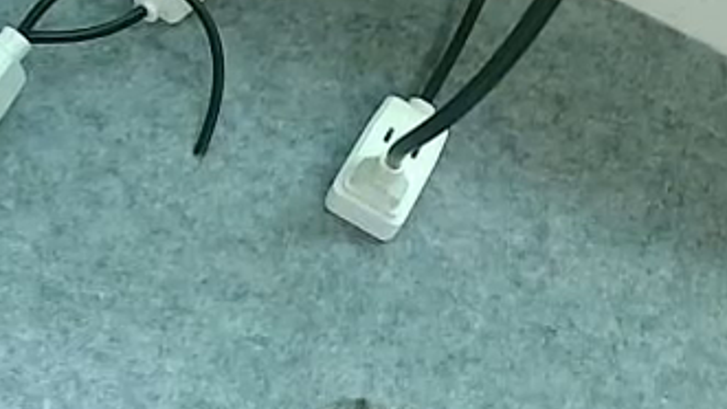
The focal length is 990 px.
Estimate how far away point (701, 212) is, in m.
0.432
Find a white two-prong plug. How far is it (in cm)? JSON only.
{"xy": [374, 194], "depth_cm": 36.2}
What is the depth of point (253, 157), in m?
0.384
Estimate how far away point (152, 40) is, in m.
0.390
